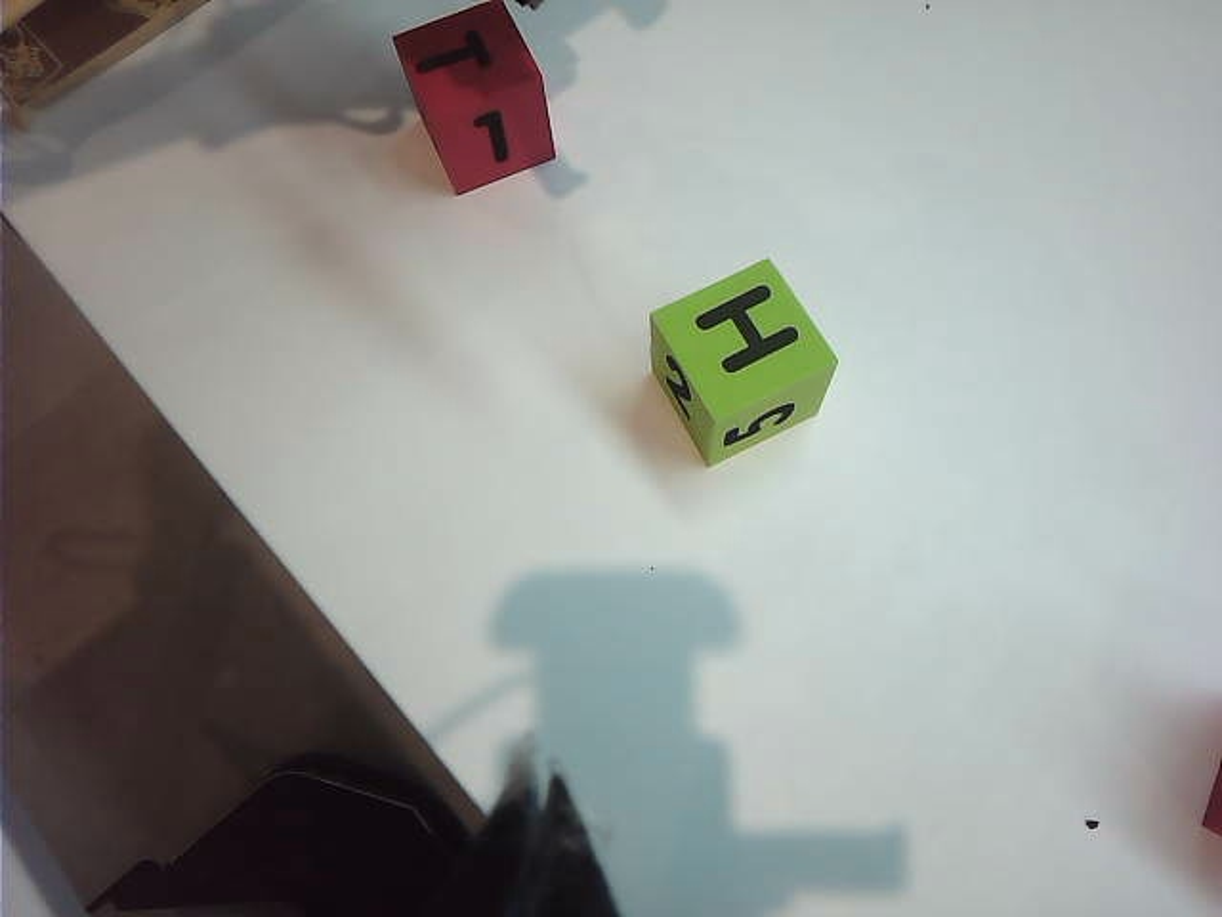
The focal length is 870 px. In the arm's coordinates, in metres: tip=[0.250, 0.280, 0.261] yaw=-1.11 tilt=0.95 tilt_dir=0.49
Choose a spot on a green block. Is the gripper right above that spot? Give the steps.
Green block: pixel (745, 365)
Where the gripper would land: (621, 817)
Gap right in the image ≈ 0.043 m
Gap up in the image ≈ 0.150 m
Image right, in the arm's axes = (cos(yaw), sin(yaw)) = (cos(-1.11), sin(-1.11)) = (0.445, -0.896)
Image up, in the arm's axes = (-sin(yaw), cos(yaw)) = (0.896, 0.445)
Move = gap right * image right + gap up * image up = 0.043 * (0.445, -0.896) + 0.150 * (0.896, 0.445) = (0.154, 0.028) m
Goal = tip + move = (0.250, 0.280) + (0.154, 0.028) = (0.404, 0.308) m
Distance to move = sqrt(0.154^2 + 0.028^2) = 0.157 m
Lined up (within 0.02 m)? 0.157 >= 0.02, so no
